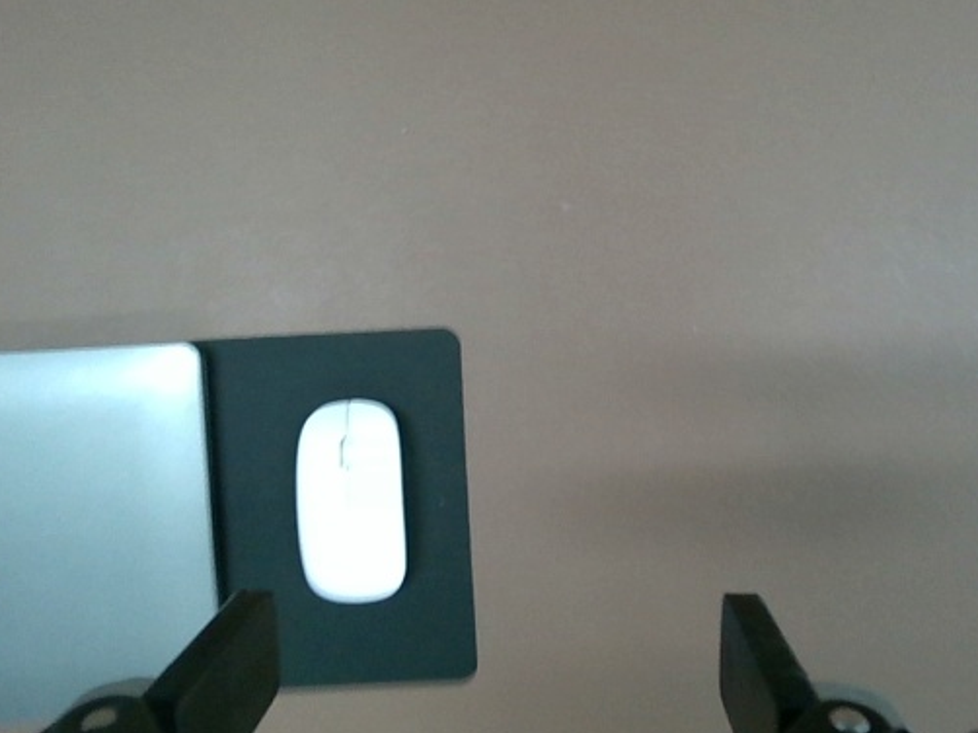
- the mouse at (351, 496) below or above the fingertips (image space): above
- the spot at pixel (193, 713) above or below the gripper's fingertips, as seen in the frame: below
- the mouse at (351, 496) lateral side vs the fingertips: left
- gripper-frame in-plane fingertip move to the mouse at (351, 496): left: 0.099 m / down: 0.044 m
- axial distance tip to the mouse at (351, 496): 0.256 m
